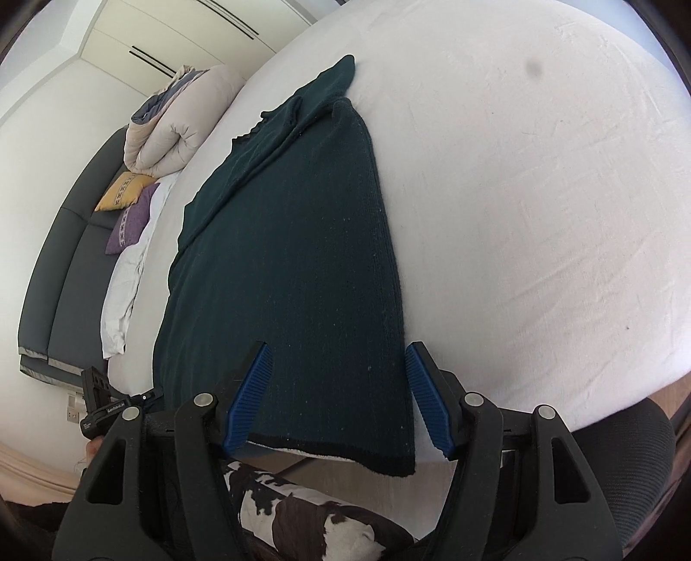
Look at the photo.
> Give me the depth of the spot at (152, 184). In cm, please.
132.2
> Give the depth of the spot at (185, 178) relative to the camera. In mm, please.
996
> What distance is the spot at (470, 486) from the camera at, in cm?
4.3
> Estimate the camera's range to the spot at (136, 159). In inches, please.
49.3
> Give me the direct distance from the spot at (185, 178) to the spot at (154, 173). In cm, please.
73.0
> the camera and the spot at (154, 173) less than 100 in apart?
Yes.
